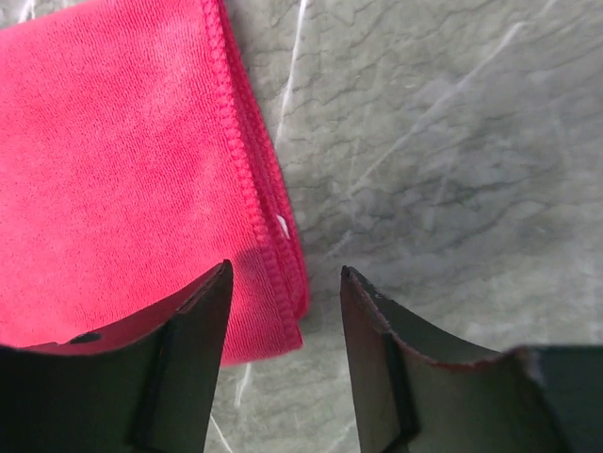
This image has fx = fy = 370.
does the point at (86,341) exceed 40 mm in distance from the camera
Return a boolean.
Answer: true
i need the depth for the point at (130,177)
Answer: 151 mm
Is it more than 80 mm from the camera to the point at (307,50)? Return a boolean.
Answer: true
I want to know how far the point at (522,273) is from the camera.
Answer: 173 mm
